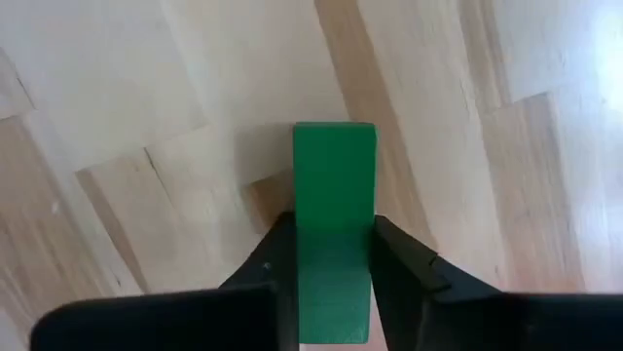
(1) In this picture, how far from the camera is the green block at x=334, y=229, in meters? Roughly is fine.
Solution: That's 0.09 meters.
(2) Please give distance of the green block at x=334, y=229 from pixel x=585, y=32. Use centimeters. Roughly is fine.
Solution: They're about 10 centimeters apart.
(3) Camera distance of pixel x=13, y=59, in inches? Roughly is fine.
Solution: Pixel x=13, y=59 sits about 3 inches away.
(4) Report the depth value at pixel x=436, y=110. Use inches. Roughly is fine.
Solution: Pixel x=436, y=110 sits about 4 inches away.
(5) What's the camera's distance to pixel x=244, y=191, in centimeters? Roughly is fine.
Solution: 10 centimeters.
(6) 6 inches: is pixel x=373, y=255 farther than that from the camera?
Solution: no
